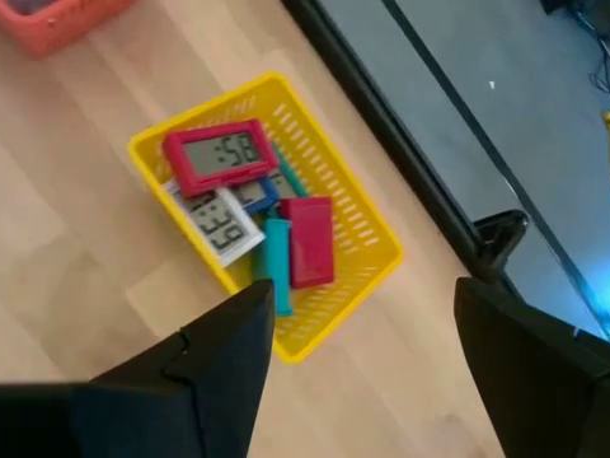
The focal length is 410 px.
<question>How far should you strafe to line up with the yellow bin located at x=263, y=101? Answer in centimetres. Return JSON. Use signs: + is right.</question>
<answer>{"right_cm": -5.7}</answer>
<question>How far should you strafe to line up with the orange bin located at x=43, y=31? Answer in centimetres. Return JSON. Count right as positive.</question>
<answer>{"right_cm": -17.1}</answer>
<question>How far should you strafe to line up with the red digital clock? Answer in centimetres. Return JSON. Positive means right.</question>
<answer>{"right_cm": -7.6}</answer>
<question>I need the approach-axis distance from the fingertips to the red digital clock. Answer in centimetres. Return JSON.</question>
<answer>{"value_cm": 15.1}</answer>
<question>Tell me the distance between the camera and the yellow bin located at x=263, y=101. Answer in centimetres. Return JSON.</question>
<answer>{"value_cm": 28.0}</answer>
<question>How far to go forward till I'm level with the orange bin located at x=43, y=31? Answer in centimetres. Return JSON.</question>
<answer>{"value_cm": 15.6}</answer>
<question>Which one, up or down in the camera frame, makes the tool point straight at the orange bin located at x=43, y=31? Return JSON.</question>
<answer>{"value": "up"}</answer>
